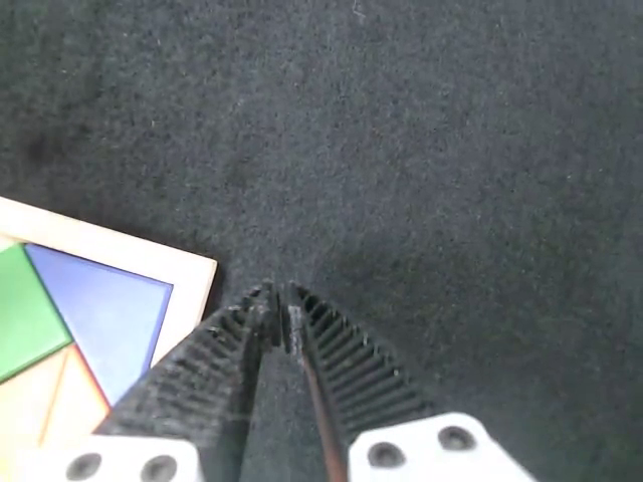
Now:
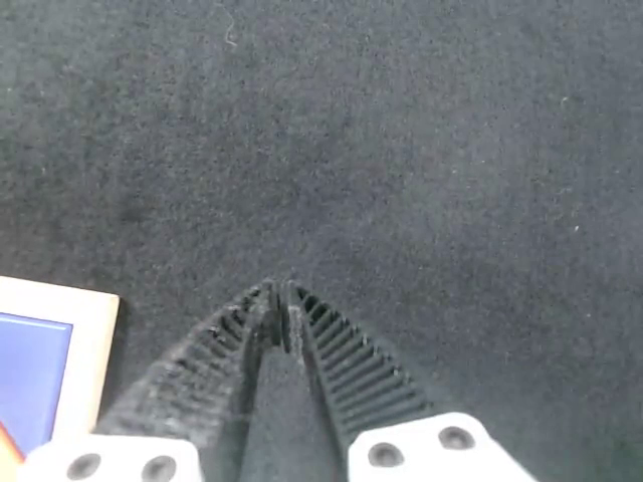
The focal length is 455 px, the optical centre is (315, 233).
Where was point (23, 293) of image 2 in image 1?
[124, 246]
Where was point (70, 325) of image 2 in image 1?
[171, 285]
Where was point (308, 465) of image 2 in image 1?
hidden
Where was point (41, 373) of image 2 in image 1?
[135, 327]
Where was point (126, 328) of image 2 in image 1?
[221, 293]
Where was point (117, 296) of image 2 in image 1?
[215, 261]
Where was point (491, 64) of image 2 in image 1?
[622, 71]
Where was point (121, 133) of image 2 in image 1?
[234, 94]
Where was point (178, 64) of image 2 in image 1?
[300, 29]
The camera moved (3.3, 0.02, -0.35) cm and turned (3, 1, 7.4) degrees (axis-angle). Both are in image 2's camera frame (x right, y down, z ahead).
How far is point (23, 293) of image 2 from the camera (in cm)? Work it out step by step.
Same point in image 1: (124, 246)
Lens distortion: small
Corrected for the turn = (124, 246) rotated by (-3, -1, -7.4) degrees = (119, 295)
Parallax in x = 119 - 23 = 96 px
Pixels from centre = 119 - 315 = -196 px
Depth = (focal length × move right - pixels from centre × move ahead) / parallax = (455 × 3.3 - (-196) × (-0.35)) / 96 = (1501.5 - 68.6) / 96 = 1432.9 / 96 = 14.9 cm
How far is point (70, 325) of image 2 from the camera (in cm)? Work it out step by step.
Same point in image 1: (171, 285)
Lens distortion: small
Corrected for the turn = (171, 285) rotated by (-3, -1, -7.4) degrees = (171, 329)
Parallax in x = 171 - 70 = 101 px
Pixels from centre = 171 - 315 = -144 px
Depth = (focal length × move right - pixels from centre × move ahead) / parallax = (455 × 3.3 - (-144) × (-0.35)) / 101 = (1501.5 - 50.4) / 101 = 1451.1 / 101 = 14.4 cm
